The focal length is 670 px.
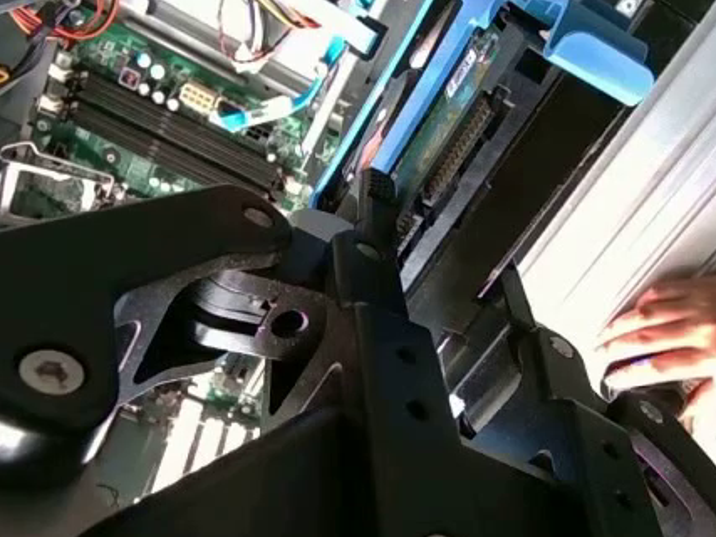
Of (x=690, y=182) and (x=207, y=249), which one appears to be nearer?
(x=207, y=249)

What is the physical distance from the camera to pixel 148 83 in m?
0.402

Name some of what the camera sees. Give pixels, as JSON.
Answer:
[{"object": "disk", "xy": [440, 109]}]

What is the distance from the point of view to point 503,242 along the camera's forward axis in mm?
140

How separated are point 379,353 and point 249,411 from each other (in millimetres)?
461

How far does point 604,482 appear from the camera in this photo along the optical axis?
87 millimetres

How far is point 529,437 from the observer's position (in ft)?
0.356

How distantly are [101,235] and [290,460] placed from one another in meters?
0.040

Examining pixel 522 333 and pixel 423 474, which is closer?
pixel 423 474

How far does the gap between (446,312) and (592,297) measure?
0.383 metres

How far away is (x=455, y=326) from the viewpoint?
14.6 centimetres

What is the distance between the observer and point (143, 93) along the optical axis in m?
0.397

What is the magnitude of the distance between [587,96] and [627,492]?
0.075 meters

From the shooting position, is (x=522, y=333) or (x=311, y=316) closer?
(x=311, y=316)

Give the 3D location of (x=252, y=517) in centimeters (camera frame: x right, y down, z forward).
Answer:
(-1.1, 2.6, 6.8)

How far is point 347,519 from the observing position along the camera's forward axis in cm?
7.3

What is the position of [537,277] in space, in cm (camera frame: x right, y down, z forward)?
(13.3, 0.7, 48.7)

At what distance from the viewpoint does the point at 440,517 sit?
0.069 metres
